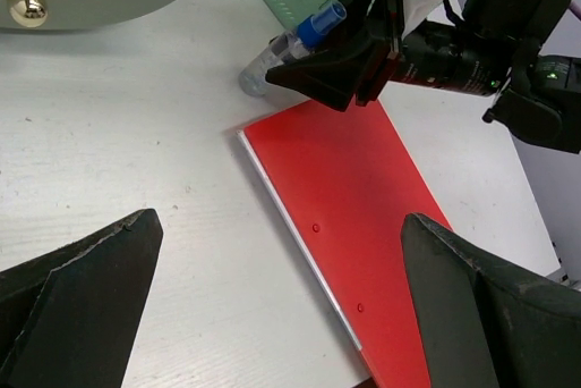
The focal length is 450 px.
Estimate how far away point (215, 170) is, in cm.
39.2
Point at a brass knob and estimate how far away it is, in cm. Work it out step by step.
Location: (27, 8)
Endpoints: (10, 14), (44, 2)
Size in the image = √((44 - 10)² + (14 - 2)²) = 36 px
Real size ≈ 2.1 cm
Depth = focal length × real size / size in the image = 450 × 2.1 / 36 = 26.2 cm
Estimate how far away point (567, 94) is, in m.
0.345
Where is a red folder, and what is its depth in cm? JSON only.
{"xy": [344, 183], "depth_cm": 47.3}
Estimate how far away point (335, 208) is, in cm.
44.8
